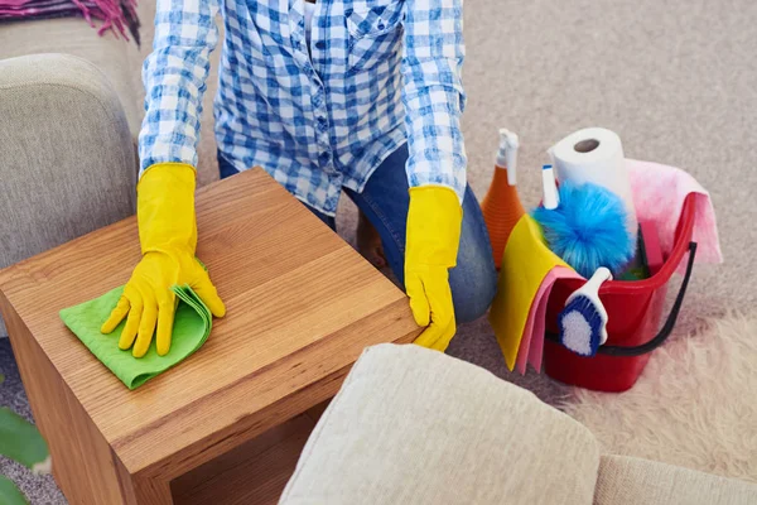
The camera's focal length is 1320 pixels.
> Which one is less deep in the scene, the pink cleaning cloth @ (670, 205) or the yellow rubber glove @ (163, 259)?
The yellow rubber glove.
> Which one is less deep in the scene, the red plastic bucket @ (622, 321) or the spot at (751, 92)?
The red plastic bucket @ (622, 321).
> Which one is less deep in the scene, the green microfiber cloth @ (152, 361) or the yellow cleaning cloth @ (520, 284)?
The green microfiber cloth.
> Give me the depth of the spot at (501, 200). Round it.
~230 cm.
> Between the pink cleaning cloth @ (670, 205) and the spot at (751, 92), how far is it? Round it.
~80 cm.
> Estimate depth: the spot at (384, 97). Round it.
~217 cm.
